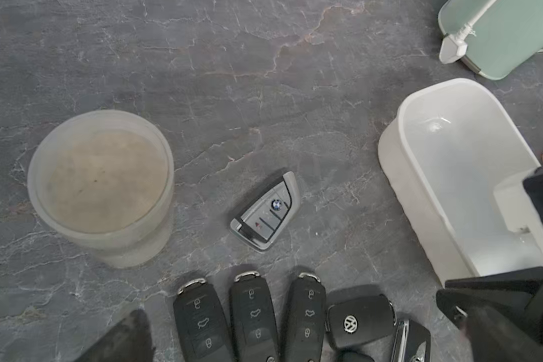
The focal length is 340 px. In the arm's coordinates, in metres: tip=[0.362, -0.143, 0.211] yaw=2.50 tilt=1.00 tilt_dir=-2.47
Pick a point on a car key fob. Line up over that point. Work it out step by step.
Car key fob: at (197, 310)
Going straight down, the gripper lands at: (217, 321)
Gap right in the image ≈ -0.015 m
Gap up in the image ≈ 0.007 m
Image right, in the arm's axes = (cos(yaw), sin(yaw)) = (cos(2.50), sin(2.50)) = (-0.801, 0.598)
Image up, in the arm's axes = (-sin(yaw), cos(yaw)) = (-0.598, -0.801)
Move = gap right × image right + gap up × image up = -0.015 × (-0.801, 0.598) + 0.007 × (-0.598, -0.801) = (0.008, -0.015) m
Target = tip + move = (0.362, -0.143) + (0.008, -0.015) = (0.370, -0.158) m
Length of the move = √(0.008² + (-0.015)²) = 0.017 m
Lined up before moving (within 0.02 m)? 0.017 < 0.02, so yes
